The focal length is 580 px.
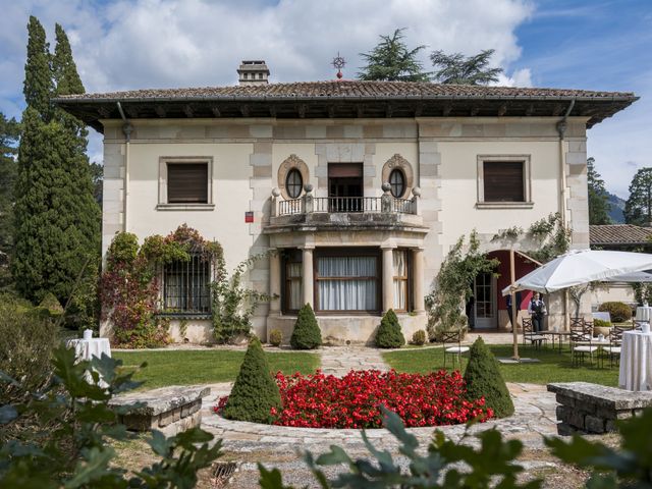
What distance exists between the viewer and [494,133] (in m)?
17.1

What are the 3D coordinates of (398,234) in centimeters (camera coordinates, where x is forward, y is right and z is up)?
(1612, 202, 27)

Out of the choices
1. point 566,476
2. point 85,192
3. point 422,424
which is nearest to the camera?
point 566,476

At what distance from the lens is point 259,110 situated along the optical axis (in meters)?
16.9

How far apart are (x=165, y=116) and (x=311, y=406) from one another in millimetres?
12415

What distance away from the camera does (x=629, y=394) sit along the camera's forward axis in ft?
18.7

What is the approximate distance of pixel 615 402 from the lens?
17.7 ft

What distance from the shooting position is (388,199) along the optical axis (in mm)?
15961

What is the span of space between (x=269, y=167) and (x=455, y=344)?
7.45m

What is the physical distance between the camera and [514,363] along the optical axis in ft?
39.2

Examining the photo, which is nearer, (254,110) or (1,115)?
(254,110)

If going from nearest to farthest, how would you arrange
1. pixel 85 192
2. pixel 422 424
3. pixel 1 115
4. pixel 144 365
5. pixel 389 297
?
1. pixel 144 365
2. pixel 422 424
3. pixel 389 297
4. pixel 85 192
5. pixel 1 115

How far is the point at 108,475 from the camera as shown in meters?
1.23

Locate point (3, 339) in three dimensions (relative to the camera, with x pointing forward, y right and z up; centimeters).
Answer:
(497, -275, -81)

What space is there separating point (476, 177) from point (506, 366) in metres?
7.12

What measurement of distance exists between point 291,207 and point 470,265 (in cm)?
539

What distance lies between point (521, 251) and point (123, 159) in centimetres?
1195

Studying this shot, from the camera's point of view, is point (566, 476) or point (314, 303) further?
point (314, 303)

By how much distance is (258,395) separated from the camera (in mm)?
7086

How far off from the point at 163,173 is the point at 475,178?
919 centimetres

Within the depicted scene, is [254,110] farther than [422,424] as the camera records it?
Yes

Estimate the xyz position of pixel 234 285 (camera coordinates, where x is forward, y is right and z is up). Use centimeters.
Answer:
(1672, -262, -119)

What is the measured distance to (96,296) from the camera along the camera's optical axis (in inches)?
664
